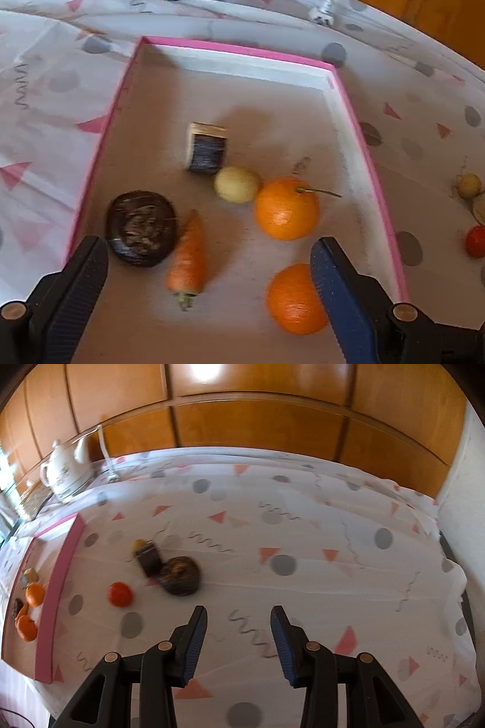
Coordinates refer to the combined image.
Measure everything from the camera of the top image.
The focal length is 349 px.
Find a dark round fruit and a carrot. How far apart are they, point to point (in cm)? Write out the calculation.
Dark round fruit: pixel (141, 229), depth ≈ 18.2 cm
Carrot: pixel (189, 257), depth ≈ 18.0 cm
Difference in the image plane ≈ 3.0 cm
Depth difference = 18.2 - 18.0 = 0.2 cm
Total distance = √(difference in the image plane² + depth difference²) = √(3.0² + 0.2²) = 3.0 cm
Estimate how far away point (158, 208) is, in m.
0.192
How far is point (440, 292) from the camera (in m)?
0.202
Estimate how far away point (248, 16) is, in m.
0.397
